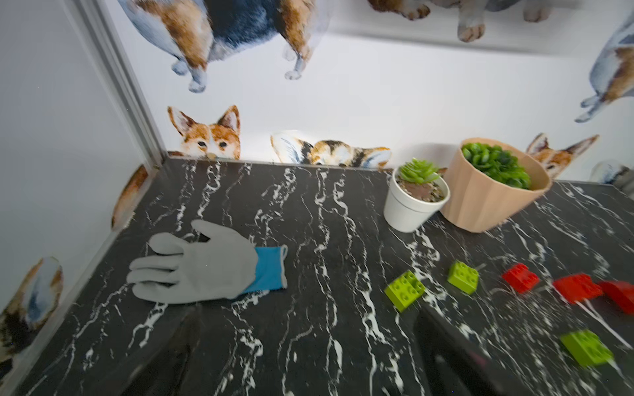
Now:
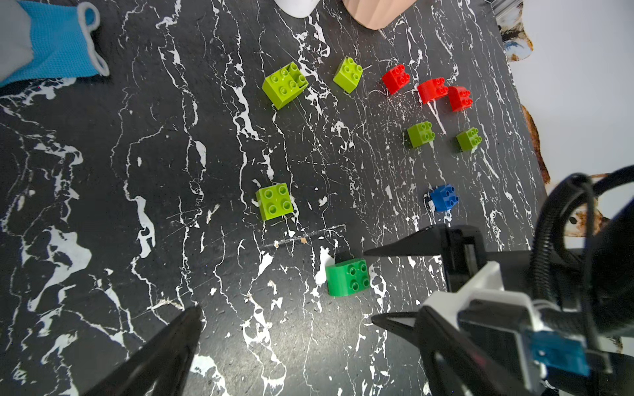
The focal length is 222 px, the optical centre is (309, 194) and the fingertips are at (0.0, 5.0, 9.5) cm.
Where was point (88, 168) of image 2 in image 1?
[264, 359]
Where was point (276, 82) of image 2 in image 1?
[397, 289]
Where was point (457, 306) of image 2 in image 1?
out of view
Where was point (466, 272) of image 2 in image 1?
out of view
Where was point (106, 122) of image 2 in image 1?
[279, 321]
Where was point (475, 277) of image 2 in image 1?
out of view
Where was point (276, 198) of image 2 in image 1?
out of view
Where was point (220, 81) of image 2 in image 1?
[352, 287]
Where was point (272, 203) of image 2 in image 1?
out of view
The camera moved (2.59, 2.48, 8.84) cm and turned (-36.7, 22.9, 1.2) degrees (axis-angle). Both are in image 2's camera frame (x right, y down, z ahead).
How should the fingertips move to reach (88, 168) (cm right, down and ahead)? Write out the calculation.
In image 1: (264, 359)
Lens distortion: small
With the camera's turn undone = (264, 359) rotated by (36.7, -22.9, -1.2) degrees = (180, 204)
Shift in x = 180 - 88 = 92 px
Pixels from centre = 180 - 309 = -129 px
Depth = (focal length · move right - pixels from centre · move ahead) / shift = (222 · 2.59 - (-129) · 8.84) / 92 = (574.98 - (-1140.36)) / 92 = 1715.34 / 92 = 18.6 cm
Right of the camera ≈ -18.6 cm
Down from the camera ≈ -2.0 cm
Offset = (right, down, depth) - fingertips = (-18.6, -2.0, 18.6) - (0.0, 5.0, 9.5) = (-18.6, -7.0, 9.1) cm
Between the fingers? no
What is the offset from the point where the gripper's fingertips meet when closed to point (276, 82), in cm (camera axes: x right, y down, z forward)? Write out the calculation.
In image 1: (397, 289)
Lens distortion: small, but non-square pixels can throw off triangulation
Depth ≈ 25.6 cm
Right of the camera ≈ -3.8 cm
Down from the camera ≈ -12.0 cm
Offset = (right, down, depth) - fingertips = (-3.8, -12.0, 25.6) - (0.0, 5.0, 9.5) = (-3.8, -17.0, 16.1) cm
Between the fingers? no
